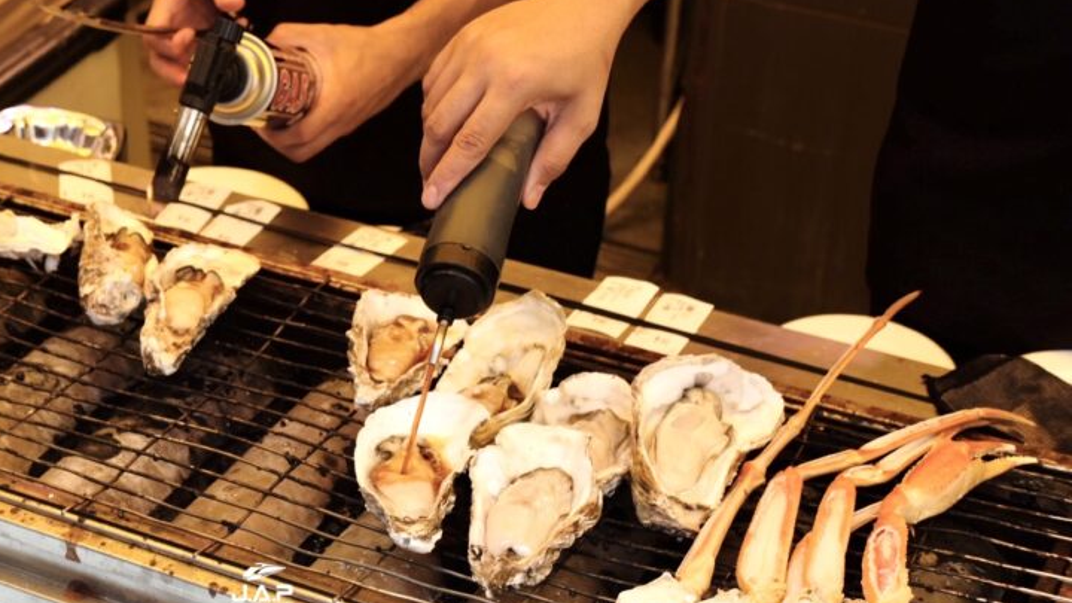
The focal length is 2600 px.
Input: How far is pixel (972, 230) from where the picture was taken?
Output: 187 centimetres
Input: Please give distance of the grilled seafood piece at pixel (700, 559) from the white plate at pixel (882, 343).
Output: 33 centimetres
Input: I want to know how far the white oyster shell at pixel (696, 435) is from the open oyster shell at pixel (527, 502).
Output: 14 centimetres
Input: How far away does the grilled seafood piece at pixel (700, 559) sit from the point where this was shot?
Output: 146 centimetres
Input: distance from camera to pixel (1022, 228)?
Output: 185 centimetres
